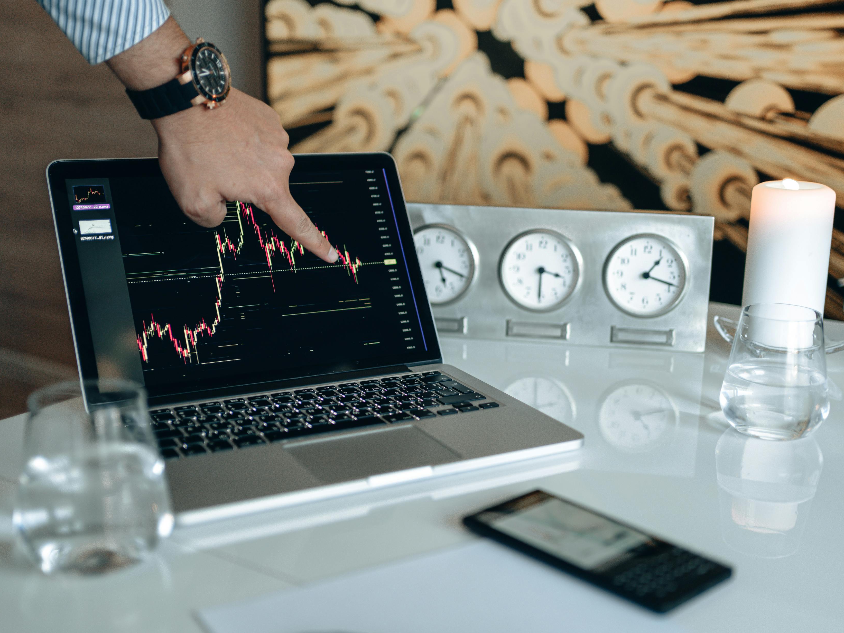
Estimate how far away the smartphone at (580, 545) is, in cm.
58.3
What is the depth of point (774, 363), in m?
0.830
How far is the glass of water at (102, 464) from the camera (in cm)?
55.2
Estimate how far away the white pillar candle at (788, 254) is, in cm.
107.4
